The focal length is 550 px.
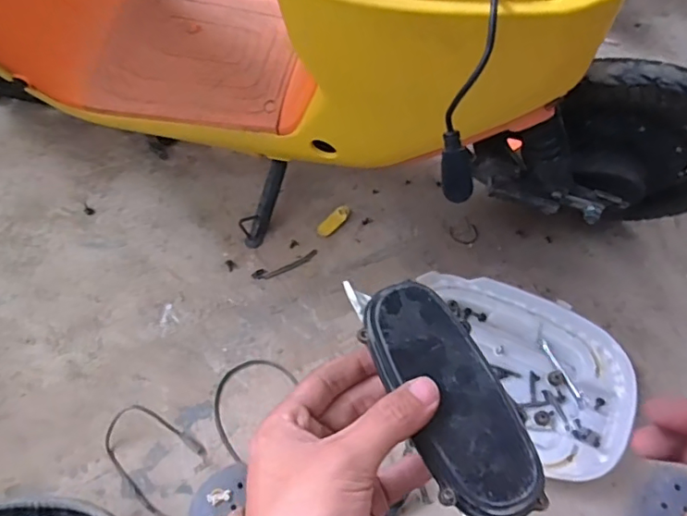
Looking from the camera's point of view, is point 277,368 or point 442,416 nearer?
point 442,416

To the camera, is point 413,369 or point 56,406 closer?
point 413,369

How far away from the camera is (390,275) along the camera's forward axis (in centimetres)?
94.9

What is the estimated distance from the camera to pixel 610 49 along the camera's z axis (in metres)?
1.285

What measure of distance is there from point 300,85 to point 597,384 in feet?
1.997

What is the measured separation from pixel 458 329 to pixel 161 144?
0.971 metres

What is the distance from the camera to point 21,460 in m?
0.761

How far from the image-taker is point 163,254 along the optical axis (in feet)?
3.170

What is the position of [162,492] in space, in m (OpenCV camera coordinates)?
(-0.244, 0.316, 0.742)

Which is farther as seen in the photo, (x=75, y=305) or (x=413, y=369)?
(x=75, y=305)

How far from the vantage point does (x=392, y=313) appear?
297 millimetres

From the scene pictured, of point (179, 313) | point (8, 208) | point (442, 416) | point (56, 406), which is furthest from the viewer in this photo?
point (8, 208)

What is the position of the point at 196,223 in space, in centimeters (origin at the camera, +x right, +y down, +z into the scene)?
(-26.9, -6.4, 100.8)

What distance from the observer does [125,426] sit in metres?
0.782

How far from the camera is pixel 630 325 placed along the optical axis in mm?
873

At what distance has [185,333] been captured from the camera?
877 mm

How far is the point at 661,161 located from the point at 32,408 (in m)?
0.964

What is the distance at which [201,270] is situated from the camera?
3.116 feet

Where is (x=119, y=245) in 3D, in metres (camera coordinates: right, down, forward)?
(-0.396, -0.022, 0.974)

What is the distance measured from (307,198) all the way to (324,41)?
0.445 metres

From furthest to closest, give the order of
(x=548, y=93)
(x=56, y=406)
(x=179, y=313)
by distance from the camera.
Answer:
1. (x=179, y=313)
2. (x=56, y=406)
3. (x=548, y=93)

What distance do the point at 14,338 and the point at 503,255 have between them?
2.654 ft
